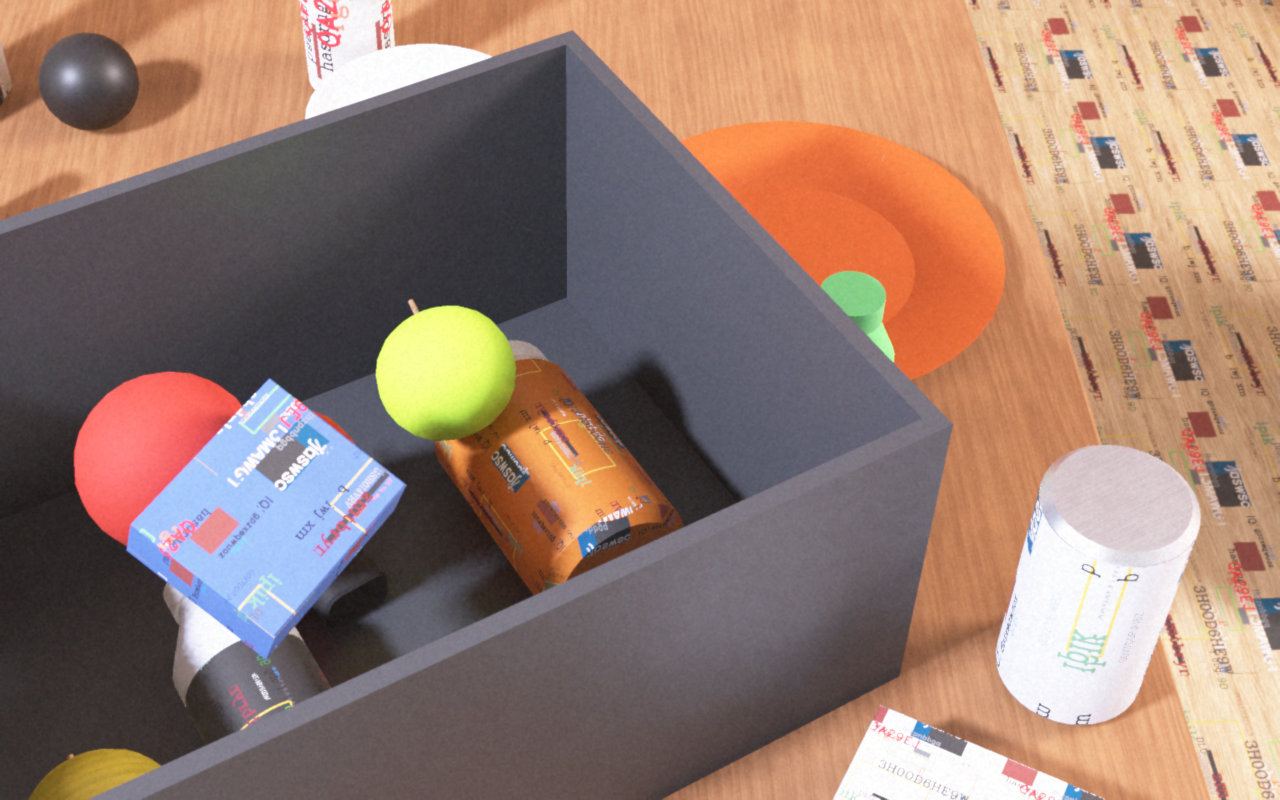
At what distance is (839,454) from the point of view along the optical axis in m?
0.820

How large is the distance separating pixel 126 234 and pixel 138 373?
0.084 meters

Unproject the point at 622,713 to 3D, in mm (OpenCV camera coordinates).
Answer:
(-7, 125, 754)

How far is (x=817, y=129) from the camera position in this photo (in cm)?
112.0

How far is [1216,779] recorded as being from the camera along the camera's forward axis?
1854 millimetres

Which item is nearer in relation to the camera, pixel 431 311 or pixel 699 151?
pixel 431 311

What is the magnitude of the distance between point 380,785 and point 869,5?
2.340 feet

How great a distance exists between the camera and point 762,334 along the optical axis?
84.2cm

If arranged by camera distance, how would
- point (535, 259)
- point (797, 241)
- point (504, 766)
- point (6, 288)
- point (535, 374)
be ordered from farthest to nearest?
point (797, 241) > point (535, 259) > point (535, 374) > point (6, 288) > point (504, 766)

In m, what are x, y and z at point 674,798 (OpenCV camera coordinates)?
(0.015, 0.172, 0.821)

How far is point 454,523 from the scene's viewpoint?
921mm

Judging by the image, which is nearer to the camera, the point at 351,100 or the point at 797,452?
the point at 797,452

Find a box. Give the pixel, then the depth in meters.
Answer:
(265, 518), 0.728 meters

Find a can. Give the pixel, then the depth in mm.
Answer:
[1095, 582], 777 mm

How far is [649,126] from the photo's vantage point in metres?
0.869

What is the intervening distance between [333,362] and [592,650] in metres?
0.313

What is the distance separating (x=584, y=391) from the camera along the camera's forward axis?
98.4 centimetres

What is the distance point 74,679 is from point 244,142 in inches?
9.96

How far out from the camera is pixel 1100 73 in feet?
8.658
